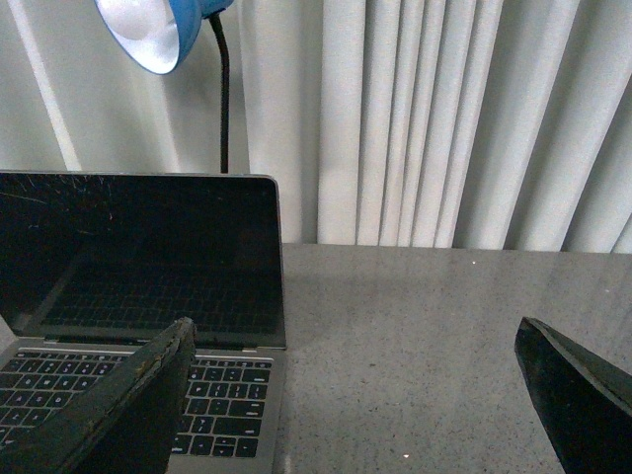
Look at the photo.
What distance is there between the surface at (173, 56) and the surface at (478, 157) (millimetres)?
That's roughly 428 millimetres.
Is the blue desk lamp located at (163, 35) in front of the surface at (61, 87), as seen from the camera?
Yes.
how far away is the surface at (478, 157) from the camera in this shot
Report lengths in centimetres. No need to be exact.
Roughly 57 centimetres from the viewpoint.
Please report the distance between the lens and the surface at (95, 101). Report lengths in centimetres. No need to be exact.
Looks like 54 centimetres.
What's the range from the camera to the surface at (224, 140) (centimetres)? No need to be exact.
Its depth is about 48 centimetres.
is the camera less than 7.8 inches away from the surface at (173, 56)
No.
